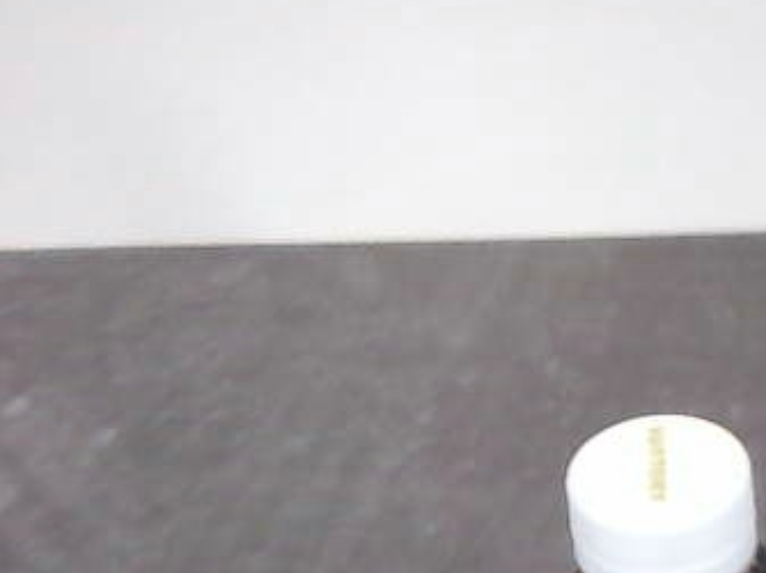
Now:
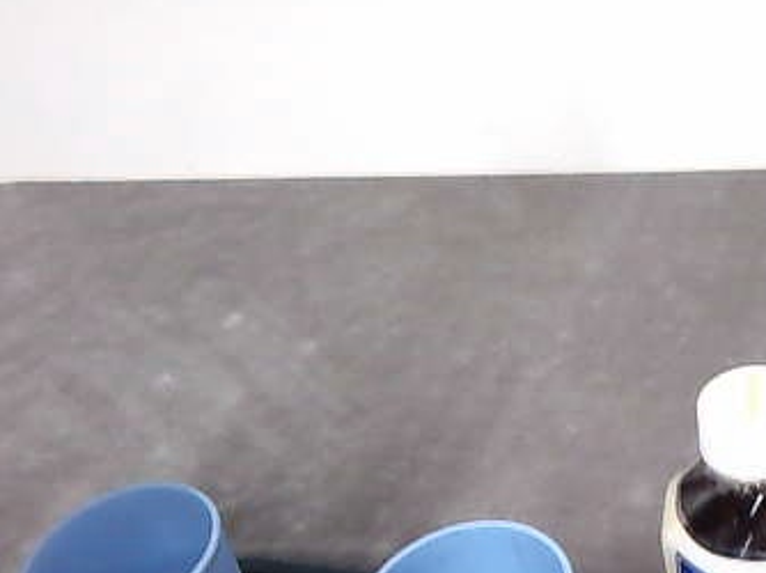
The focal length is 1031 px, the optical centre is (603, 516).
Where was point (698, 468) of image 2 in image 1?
out of view
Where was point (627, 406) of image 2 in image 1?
[500, 500]
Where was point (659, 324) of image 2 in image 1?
[539, 403]
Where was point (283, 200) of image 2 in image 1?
[97, 271]
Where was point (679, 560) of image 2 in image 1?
out of view
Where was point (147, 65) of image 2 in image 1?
out of view
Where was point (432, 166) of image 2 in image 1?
[276, 232]
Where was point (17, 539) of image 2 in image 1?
out of view
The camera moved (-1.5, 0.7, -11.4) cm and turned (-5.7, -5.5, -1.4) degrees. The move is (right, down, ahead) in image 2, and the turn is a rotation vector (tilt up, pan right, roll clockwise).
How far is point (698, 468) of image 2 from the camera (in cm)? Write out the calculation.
Same point in image 1: out of view, so can't triangulate
Depth ≈ 30.0 cm
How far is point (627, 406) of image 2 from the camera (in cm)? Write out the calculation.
Same point in image 1: (500, 500)
Lens distortion: small
Without the rotation = (500, 500) rotated by (5.7, 5.5, 1.4) degrees = (601, 396)
Disparity in x = 601 - 627 = -26 px
Pixels from centre = 601 - 603 = -2 px
Depth = (focal length · move right - pixels from centre · move ahead) / disparity = (1031 · (-1.5) - (-2) · (-11.4)) / (-26) = (-1546.5 - 22.8) / (-26) = -1569.3 / (-26) = 60.4 cm
